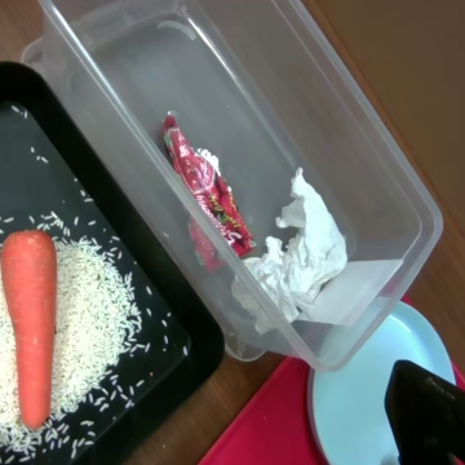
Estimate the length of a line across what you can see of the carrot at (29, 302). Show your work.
Actual size ≈ 12.9 cm
Edges: (29, 231), (29, 426)
Apparent size = 426 − 231 = 195 px
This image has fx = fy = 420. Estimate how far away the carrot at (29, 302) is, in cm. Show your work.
Depth = focal length × actual size / apparent size = 420 × 12.9 / 195 = 27.8 cm
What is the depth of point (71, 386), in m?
0.303
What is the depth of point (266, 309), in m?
0.266
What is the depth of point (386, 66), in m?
0.474
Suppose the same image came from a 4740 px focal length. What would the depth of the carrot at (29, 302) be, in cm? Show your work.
Depth = focal length × actual size / apparent size = 4740 × 12.9 / 195 = 313.6 cm
